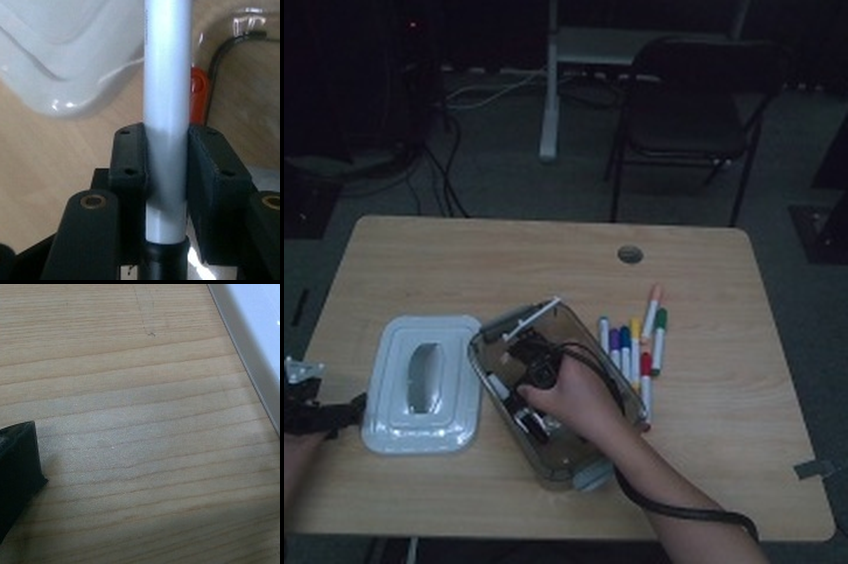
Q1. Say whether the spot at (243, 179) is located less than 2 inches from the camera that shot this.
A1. No.

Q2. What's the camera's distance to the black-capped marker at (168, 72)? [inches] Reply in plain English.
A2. 3.8 inches.

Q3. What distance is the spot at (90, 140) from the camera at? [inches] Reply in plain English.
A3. I'd estimate 7.4 inches.

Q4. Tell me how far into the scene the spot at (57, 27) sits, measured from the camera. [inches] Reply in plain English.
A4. That's 7.4 inches.

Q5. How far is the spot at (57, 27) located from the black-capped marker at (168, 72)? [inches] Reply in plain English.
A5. I get 4.6 inches.

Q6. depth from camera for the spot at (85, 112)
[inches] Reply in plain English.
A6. It's roughly 7.2 inches from the lens.

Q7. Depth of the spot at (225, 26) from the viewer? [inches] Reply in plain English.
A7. 6.4 inches or so.

